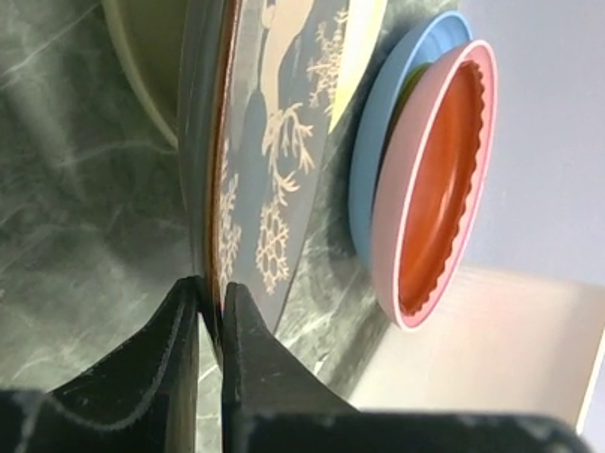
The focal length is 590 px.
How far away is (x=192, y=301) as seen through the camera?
125 mm

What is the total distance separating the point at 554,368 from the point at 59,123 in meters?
0.373

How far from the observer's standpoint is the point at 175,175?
0.239 m

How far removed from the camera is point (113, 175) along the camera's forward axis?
8.16 inches

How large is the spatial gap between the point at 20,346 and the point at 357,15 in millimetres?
217

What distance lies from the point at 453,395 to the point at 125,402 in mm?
392

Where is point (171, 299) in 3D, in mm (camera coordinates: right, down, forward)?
(-28, 16, 125)

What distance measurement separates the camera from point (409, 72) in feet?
1.263

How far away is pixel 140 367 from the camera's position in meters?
0.087

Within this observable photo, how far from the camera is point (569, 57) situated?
1.651 feet

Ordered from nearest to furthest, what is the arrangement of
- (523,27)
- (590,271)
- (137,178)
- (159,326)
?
(159,326)
(137,178)
(523,27)
(590,271)

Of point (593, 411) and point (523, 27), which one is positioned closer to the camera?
point (523, 27)

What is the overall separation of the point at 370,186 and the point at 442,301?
0.570 feet

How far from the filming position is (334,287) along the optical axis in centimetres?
42.5

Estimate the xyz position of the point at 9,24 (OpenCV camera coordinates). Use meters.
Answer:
(-0.083, -0.057, 0.157)

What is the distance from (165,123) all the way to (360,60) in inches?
5.32

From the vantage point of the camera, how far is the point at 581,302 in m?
0.456

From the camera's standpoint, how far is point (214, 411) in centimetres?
6.9

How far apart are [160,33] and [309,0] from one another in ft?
0.166

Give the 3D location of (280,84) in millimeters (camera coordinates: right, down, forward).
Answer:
(-7, -45, 187)

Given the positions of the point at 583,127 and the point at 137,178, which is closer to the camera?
the point at 137,178

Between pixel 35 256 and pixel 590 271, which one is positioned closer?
pixel 35 256

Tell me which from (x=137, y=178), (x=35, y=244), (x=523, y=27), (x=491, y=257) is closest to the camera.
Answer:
(x=35, y=244)
